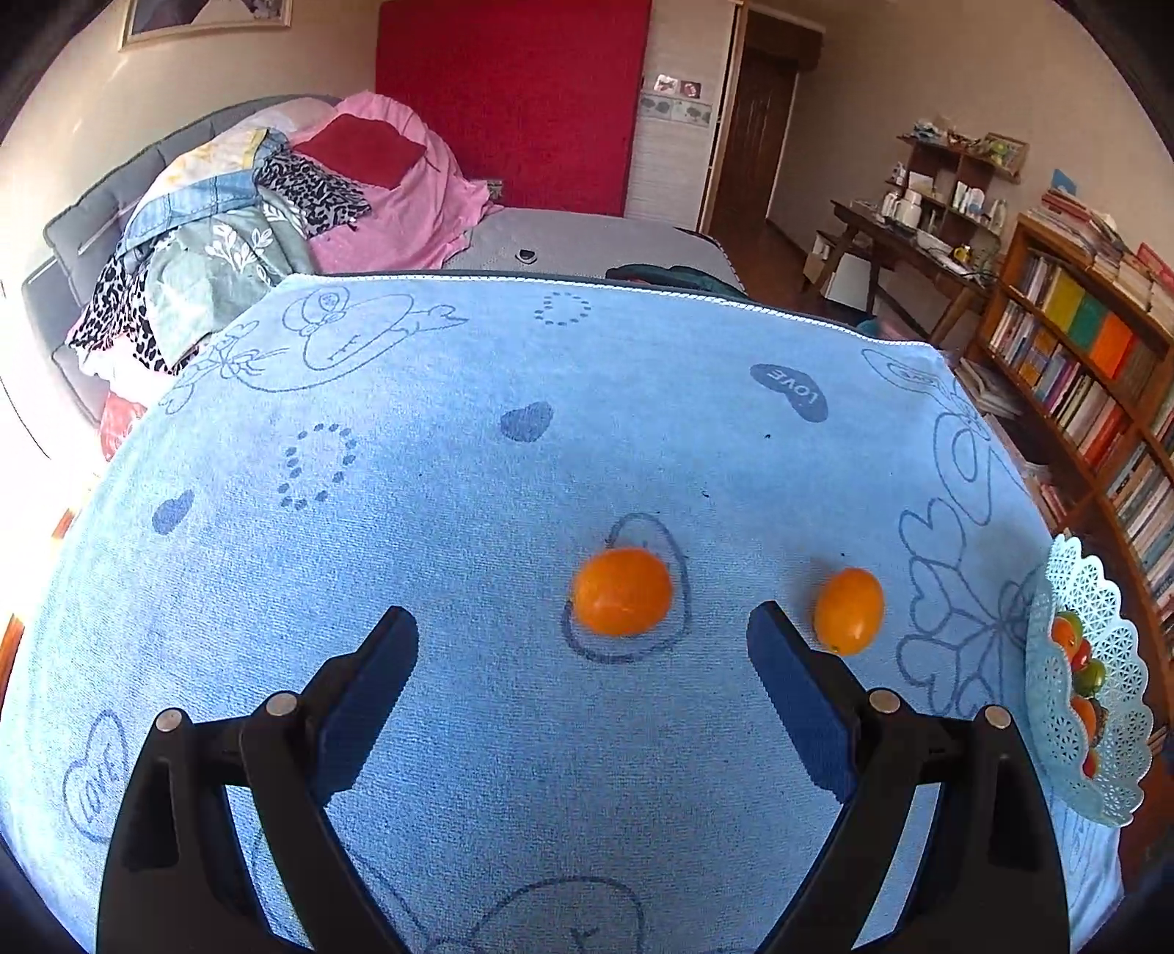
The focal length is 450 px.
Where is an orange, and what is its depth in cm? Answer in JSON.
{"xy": [621, 594], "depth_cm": 17.0}
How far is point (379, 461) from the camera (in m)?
0.234
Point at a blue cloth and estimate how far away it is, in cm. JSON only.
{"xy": [434, 445], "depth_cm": 24.7}
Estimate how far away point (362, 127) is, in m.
1.154
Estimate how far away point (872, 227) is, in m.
1.545
